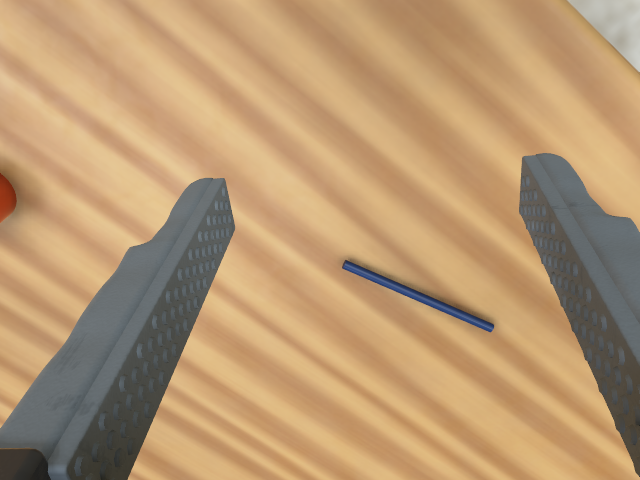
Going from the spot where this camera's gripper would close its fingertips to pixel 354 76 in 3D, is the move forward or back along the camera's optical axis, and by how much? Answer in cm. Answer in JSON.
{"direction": "forward", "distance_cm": 24.7}

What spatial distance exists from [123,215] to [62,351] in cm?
40.1

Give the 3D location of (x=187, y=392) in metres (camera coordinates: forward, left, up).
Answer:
(0.581, 0.130, -0.150)

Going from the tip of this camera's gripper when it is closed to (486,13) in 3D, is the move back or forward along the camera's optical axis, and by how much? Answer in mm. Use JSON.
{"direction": "forward", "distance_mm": 220}

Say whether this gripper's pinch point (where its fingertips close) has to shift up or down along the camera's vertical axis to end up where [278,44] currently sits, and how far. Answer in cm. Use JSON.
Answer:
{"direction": "up", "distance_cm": 12.2}

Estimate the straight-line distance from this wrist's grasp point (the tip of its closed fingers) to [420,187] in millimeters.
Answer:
293

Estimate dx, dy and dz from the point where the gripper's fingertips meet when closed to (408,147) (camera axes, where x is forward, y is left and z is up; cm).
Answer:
(27.0, -5.1, 5.5)

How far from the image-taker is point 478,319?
50.2 cm

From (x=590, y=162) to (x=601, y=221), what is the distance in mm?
343

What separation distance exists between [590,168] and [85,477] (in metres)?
0.426

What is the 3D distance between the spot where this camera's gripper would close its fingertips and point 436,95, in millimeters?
273

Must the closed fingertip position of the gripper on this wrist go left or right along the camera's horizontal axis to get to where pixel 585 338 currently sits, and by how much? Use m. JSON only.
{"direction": "right", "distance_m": 0.036}

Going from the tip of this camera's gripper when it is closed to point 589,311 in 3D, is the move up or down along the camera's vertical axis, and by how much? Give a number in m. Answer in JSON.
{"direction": "down", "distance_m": 0.026}

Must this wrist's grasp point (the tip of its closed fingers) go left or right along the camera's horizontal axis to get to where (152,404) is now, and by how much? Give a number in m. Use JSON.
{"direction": "left", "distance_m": 0.045}

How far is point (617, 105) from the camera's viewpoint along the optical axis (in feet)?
1.342

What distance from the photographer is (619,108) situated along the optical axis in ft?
1.345

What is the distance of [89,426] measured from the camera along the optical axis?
0.089 metres

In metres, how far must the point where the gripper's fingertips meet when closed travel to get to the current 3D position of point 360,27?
0.265

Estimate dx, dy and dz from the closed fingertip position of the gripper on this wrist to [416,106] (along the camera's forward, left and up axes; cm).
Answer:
(25.4, -5.4, 8.2)

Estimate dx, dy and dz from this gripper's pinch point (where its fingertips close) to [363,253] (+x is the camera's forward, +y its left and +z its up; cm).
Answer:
(31.8, -2.1, -2.4)
